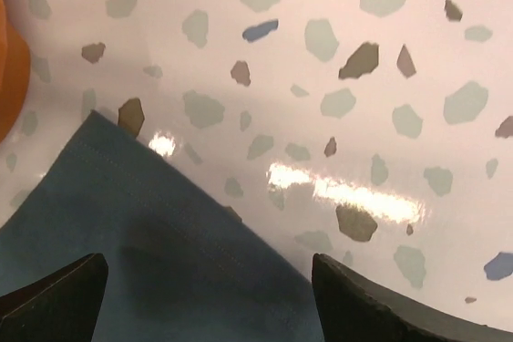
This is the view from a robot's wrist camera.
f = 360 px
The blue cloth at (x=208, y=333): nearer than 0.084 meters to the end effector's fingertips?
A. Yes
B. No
A
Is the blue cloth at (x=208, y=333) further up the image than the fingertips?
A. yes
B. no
B
